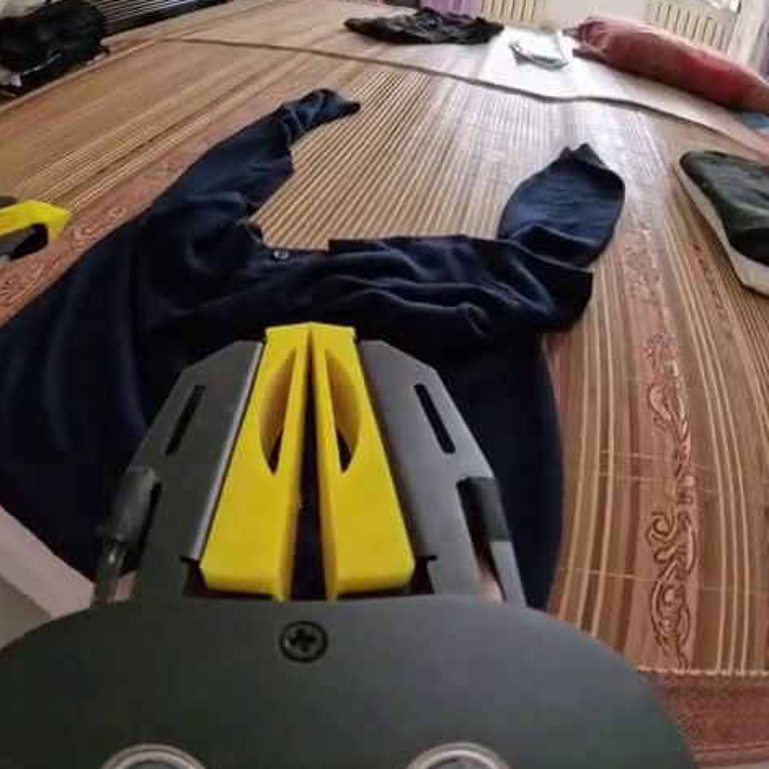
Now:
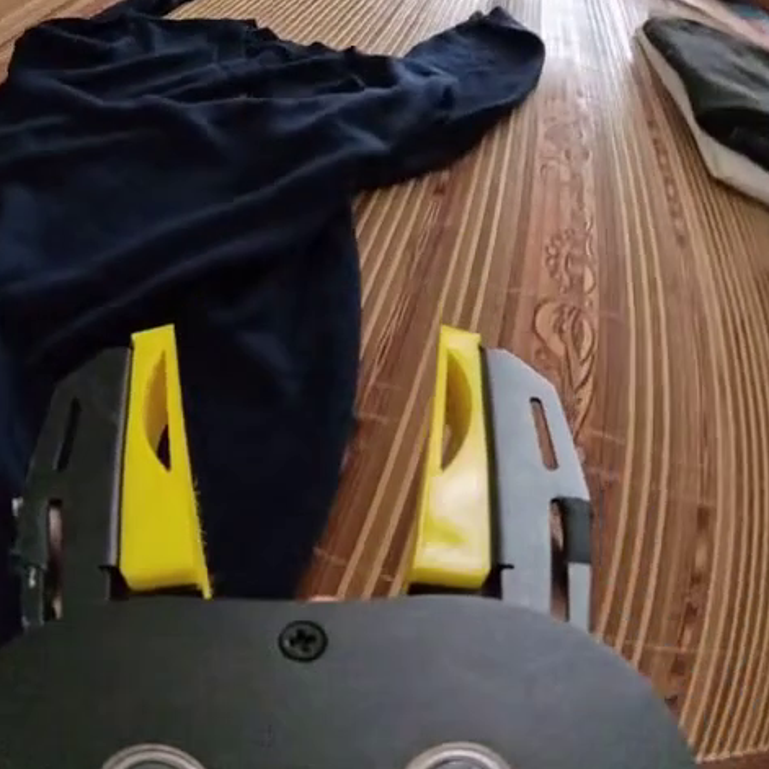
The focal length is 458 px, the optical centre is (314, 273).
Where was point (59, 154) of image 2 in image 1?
[265, 270]
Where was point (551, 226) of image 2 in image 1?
[645, 333]
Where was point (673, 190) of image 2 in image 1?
[718, 299]
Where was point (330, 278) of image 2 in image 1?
[511, 377]
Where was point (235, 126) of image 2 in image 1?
[409, 257]
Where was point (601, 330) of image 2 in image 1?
[689, 401]
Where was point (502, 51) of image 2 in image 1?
[590, 187]
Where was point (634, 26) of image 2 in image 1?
[670, 159]
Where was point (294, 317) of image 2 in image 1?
[493, 406]
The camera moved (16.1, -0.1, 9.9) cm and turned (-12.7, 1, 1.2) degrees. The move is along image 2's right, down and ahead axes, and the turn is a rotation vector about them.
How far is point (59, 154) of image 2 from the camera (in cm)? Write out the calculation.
In image 1: (265, 270)
Lens distortion: too large to triangulate
Estimated depth ≈ 35.5 cm
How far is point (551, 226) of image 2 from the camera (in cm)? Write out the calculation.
In image 1: (645, 333)
Lens distortion: too large to triangulate
Estimated depth ≈ 31.0 cm
